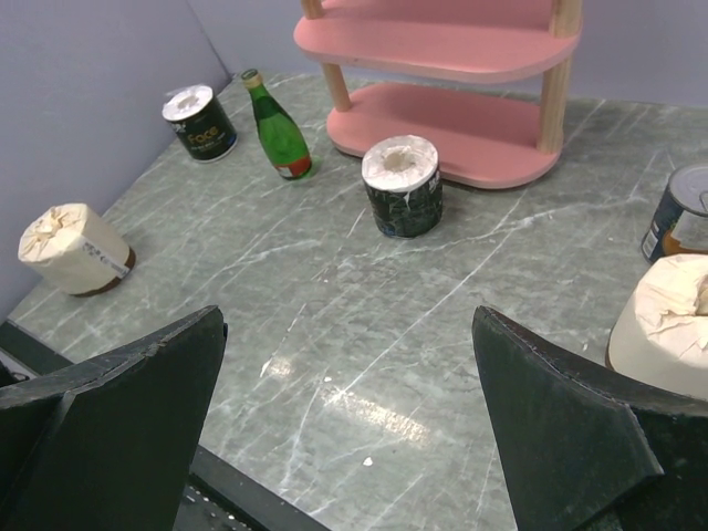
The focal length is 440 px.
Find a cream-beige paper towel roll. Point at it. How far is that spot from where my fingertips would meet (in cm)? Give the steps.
Where the fingertips would meet: pixel (347, 317), depth: about 14.9 cm
Cream-beige paper towel roll: pixel (70, 246), depth: about 62.5 cm
Forward = object depth - fingertip depth = 62.5 - 14.9 = 47.6 cm
Right of the fingertips: about -41.9 cm
Down from the fingertips: about -4.3 cm
Straight-line distance = sqrt(forward^2 + right^2 + down^2) = sqrt(47.6^2 + (-41.9)^2 + (-4.3)^2) = 63.6 cm
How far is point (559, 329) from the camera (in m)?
0.488
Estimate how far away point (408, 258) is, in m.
0.594
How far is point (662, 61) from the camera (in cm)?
60.6
